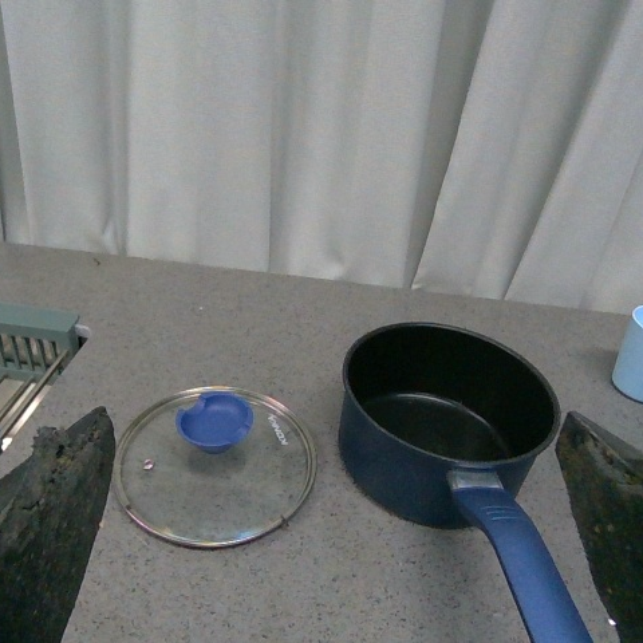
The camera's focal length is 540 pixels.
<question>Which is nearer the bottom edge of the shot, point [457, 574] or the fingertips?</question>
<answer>point [457, 574]</answer>
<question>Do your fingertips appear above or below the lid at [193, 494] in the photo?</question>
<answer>above</answer>
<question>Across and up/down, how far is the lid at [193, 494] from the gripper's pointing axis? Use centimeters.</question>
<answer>7.9 cm to the left / 25.7 cm down</answer>
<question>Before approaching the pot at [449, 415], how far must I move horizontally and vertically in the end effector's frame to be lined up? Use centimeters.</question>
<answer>15.1 cm to the right / 25.9 cm down</answer>
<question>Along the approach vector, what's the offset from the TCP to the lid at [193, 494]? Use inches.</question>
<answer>8.7 in</answer>
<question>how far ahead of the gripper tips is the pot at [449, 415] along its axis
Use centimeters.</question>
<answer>32.0 cm</answer>
